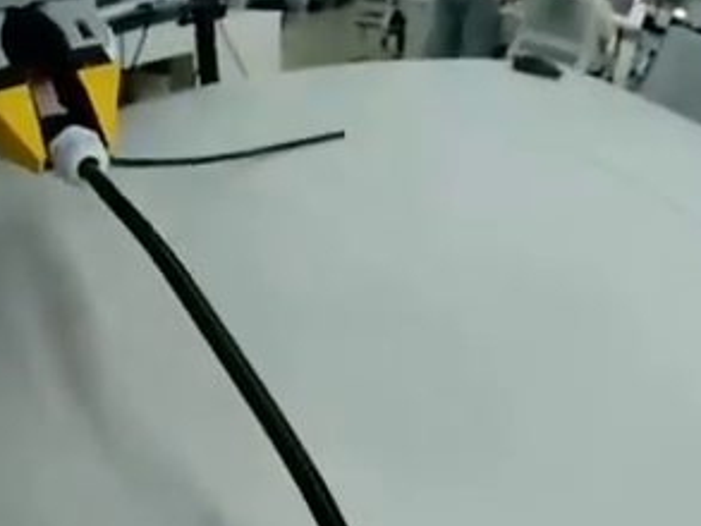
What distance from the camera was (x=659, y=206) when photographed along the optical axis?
1.337 ft

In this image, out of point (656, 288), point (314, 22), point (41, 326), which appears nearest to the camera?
point (41, 326)

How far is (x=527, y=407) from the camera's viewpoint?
0.652ft

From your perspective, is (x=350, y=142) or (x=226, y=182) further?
(x=350, y=142)

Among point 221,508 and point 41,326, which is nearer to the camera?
point 221,508

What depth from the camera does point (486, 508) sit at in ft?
0.518

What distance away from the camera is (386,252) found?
30.0 centimetres

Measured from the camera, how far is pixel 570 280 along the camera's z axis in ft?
0.935

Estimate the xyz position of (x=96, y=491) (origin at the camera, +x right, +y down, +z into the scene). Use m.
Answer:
(-0.097, 0.080, 0.159)

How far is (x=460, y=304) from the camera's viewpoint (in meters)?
0.258

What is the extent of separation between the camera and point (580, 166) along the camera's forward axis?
18.32 inches

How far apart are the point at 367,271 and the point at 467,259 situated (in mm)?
62

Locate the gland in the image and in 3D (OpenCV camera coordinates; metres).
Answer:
(77, 161), at (-0.101, -0.045, 0.171)

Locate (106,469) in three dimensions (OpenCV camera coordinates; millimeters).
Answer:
(-95, 74, 167)

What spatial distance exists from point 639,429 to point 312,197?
25.8 centimetres

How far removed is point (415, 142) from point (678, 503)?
0.386 m

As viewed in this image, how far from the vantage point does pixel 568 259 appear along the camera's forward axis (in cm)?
30.6

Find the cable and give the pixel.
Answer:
[240, 371]

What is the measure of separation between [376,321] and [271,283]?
6.4 cm
